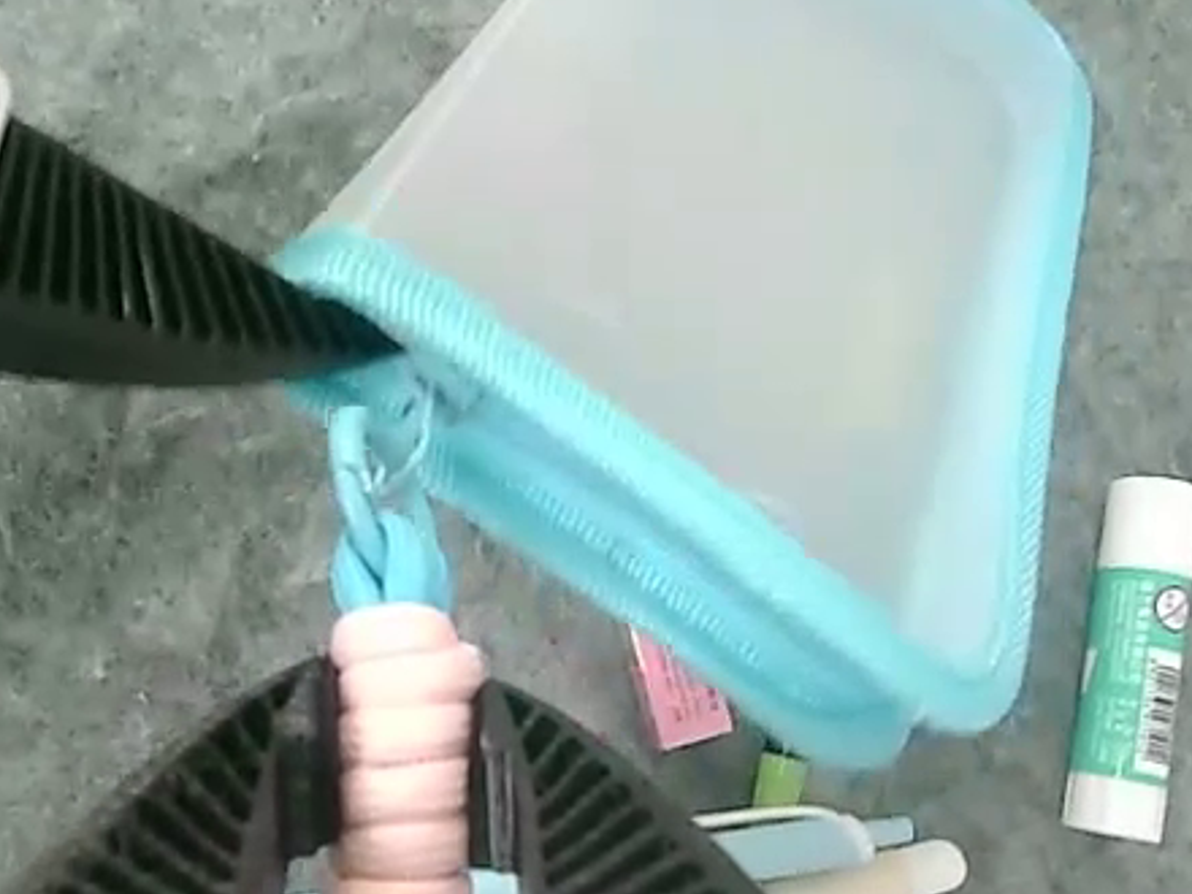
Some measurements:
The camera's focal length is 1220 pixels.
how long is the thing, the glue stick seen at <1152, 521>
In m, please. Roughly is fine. 0.08
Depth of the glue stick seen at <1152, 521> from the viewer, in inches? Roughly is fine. 11
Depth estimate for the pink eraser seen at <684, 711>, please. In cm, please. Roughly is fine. 26
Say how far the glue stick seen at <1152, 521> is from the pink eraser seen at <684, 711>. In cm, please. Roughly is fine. 12
